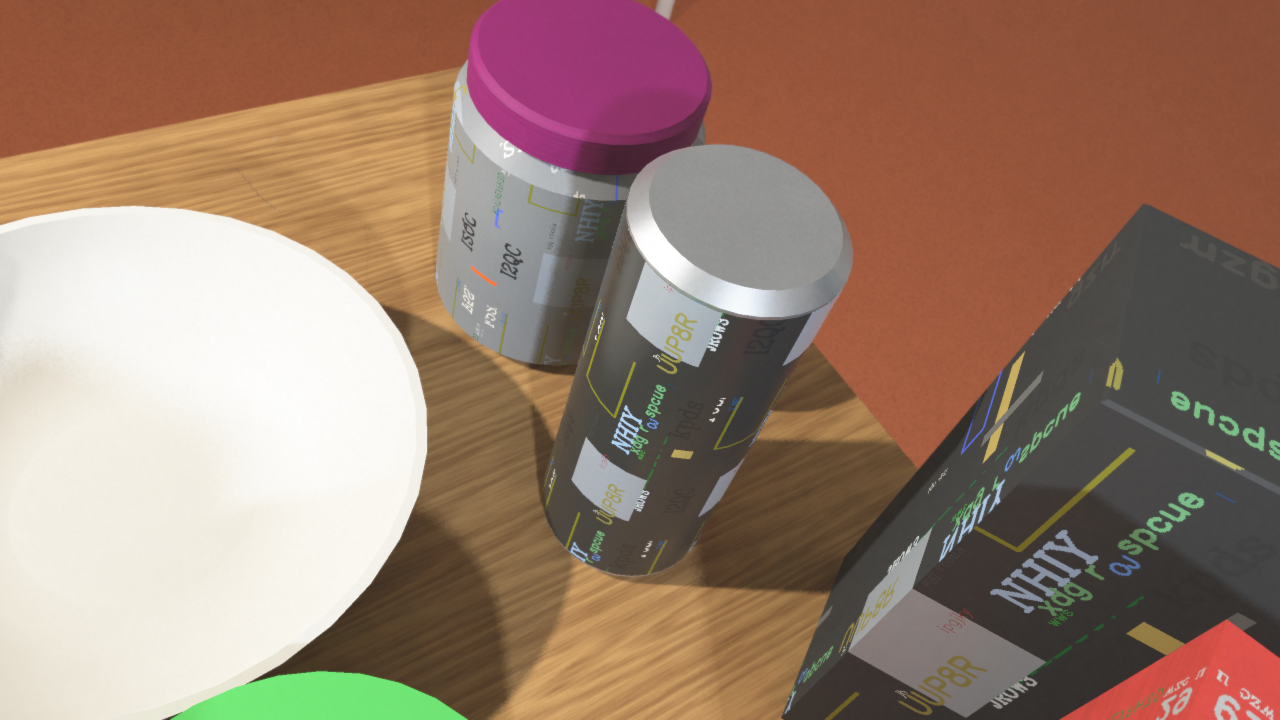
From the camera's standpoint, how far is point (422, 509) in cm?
31.2

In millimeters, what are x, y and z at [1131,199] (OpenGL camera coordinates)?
(883, 288, -1824)

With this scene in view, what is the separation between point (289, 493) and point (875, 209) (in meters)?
1.456

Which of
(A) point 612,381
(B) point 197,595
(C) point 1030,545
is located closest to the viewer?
(C) point 1030,545

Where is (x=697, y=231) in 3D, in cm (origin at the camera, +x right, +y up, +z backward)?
(1.2, 2.8, -21.8)

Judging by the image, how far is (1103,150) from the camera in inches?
74.81

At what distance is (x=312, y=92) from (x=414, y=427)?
4.486 feet

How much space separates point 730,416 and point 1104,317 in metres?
0.086

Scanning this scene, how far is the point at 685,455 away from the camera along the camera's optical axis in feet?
0.838

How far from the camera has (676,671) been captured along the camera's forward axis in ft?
0.982

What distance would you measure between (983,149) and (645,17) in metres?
1.643

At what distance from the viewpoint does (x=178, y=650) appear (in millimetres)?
262

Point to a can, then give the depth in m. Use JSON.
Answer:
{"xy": [688, 350], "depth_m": 0.224}

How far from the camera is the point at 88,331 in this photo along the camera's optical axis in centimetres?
30.8

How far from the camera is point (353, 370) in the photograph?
0.308m

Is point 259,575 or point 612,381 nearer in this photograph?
point 612,381

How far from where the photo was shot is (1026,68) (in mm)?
2016

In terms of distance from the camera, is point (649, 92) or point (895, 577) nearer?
point (895, 577)
